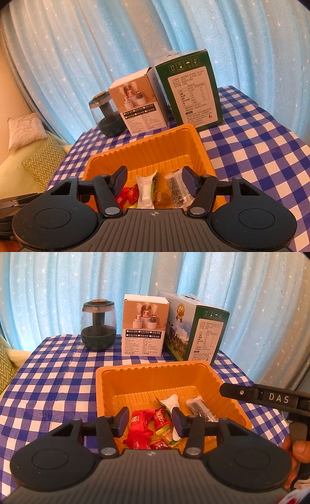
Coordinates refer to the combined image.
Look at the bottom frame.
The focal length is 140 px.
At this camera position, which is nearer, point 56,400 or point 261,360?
point 56,400

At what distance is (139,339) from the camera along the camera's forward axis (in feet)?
1.46

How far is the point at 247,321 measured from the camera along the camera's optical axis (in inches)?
25.80

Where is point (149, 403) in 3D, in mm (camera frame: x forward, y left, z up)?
(323, 5, -64)

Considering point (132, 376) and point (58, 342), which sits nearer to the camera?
point (132, 376)

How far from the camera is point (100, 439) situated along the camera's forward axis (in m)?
0.07

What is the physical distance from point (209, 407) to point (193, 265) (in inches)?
25.65

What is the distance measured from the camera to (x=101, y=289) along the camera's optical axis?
0.59 m

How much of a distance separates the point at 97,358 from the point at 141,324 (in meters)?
0.17

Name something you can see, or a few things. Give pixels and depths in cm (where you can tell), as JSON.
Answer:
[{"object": "white-and-green sachet", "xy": [171, 402], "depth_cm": 30.7}, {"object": "white carton", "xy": [144, 326], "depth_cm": 42.1}, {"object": "red wrapped candies", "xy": [142, 426], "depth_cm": 24.5}, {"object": "glass jar", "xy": [99, 326]}, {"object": "taller green-and-white box", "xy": [195, 329], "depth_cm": 36.5}, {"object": "blue-and-white checked tablecloth", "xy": [48, 376], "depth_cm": 33.7}]

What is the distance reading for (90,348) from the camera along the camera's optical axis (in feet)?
1.53

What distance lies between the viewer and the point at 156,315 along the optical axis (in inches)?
15.89

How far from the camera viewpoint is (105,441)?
6.7 cm

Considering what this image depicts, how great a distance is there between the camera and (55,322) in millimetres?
721

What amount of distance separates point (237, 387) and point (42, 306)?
3.258 ft

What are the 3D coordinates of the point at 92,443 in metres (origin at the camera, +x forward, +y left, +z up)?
(0.228, 0.107, -0.126)

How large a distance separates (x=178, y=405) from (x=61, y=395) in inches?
10.77

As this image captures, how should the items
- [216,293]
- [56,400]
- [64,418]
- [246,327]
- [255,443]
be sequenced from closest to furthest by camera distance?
1. [255,443]
2. [64,418]
3. [56,400]
4. [216,293]
5. [246,327]
